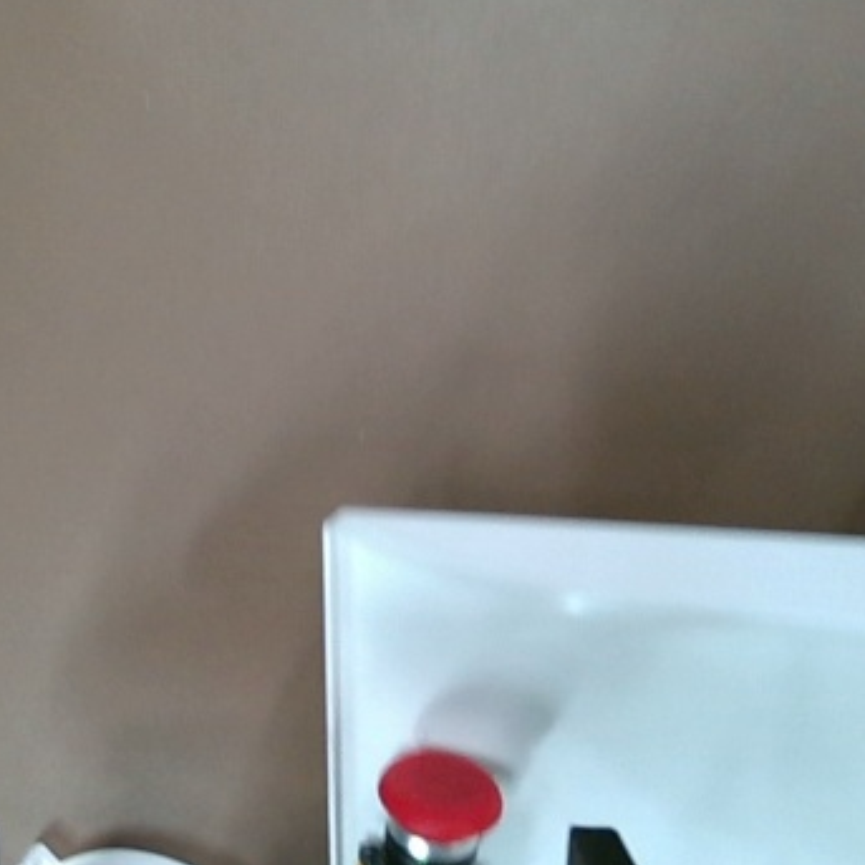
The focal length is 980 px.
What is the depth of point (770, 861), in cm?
30.5
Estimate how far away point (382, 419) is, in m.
0.435
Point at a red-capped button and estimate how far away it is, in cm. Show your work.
Pixel: (440, 795)
Endpoints: (388, 770), (494, 823)
Span in pixels = √((494 - 388)² + (823 - 770)²) = 119 px
True span ≈ 3.7 cm
Depth = focal length × true span / span in pixels = 980 × 3.7 / 119 = 30.5 cm
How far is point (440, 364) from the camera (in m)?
0.421
